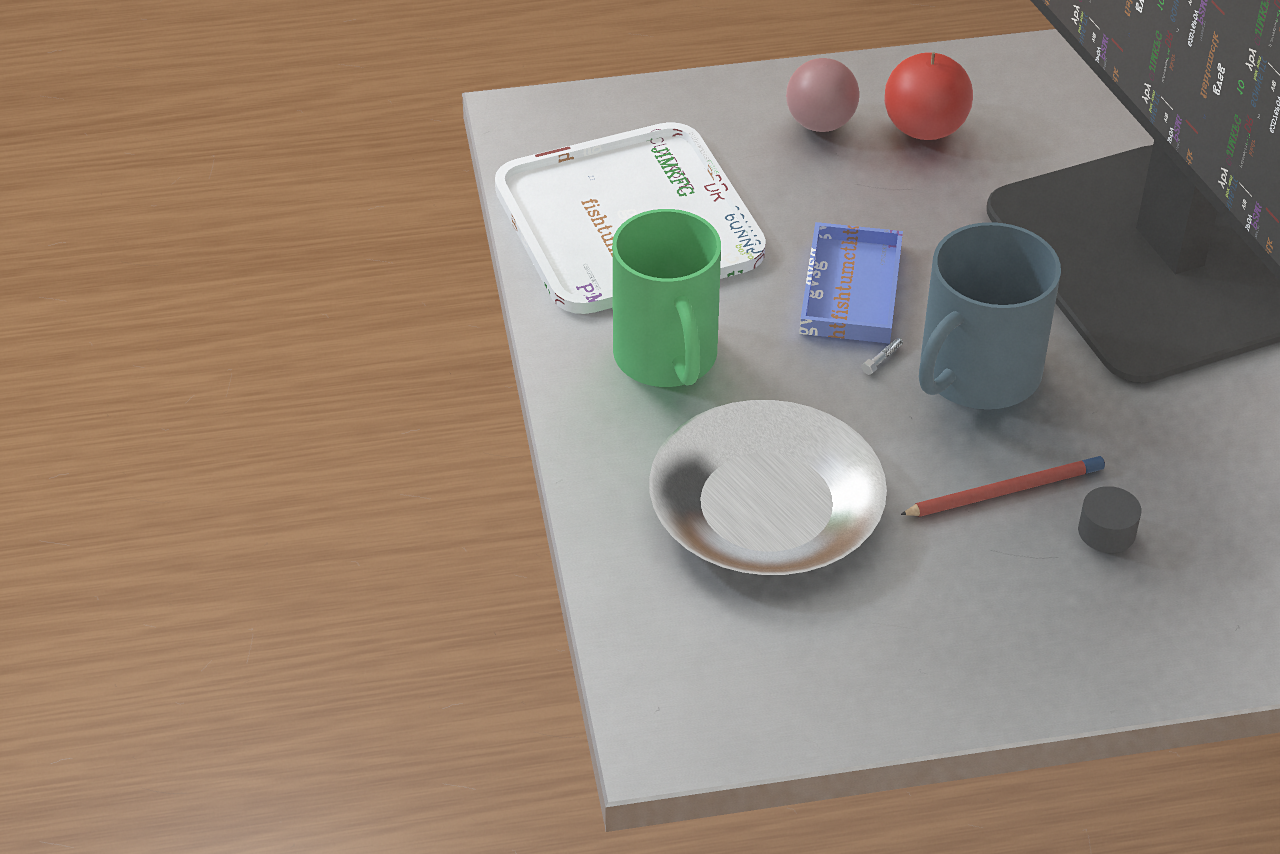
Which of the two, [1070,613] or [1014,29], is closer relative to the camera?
[1070,613]

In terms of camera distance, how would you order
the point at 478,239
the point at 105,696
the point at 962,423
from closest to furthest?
the point at 962,423, the point at 105,696, the point at 478,239

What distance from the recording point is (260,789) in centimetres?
229.4

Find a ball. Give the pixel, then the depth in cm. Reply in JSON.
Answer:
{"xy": [822, 94], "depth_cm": 179.4}

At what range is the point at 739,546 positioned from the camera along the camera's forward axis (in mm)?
1533

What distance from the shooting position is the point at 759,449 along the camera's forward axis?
1.592 metres

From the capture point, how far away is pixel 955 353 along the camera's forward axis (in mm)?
1600

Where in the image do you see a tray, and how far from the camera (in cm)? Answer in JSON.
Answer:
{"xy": [610, 189], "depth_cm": 178.3}

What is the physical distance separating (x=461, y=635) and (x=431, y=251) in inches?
23.49

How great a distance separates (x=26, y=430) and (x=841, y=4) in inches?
49.27

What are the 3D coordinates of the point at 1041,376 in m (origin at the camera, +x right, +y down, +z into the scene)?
(0.280, -0.035, 1.640)

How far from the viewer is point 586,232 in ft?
5.737

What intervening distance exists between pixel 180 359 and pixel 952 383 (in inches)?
51.96

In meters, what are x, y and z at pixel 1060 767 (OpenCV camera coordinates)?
(0.414, 0.336, 2.314)

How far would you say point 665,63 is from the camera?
10.154 feet

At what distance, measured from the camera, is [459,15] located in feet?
10.391

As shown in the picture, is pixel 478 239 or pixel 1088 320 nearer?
pixel 1088 320

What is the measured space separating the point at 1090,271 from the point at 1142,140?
17.5 cm

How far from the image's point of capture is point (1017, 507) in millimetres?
1563
